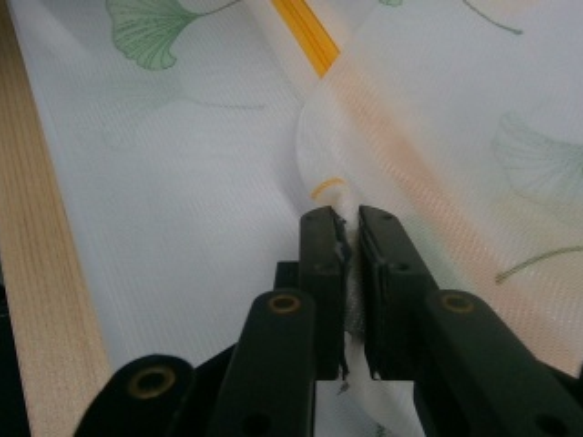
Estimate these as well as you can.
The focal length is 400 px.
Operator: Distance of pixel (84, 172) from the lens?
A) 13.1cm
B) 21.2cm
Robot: A
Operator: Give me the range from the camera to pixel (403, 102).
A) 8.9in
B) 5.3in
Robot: B
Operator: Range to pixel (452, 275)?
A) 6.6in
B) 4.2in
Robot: B
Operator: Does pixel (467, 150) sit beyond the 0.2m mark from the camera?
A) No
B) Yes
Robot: A
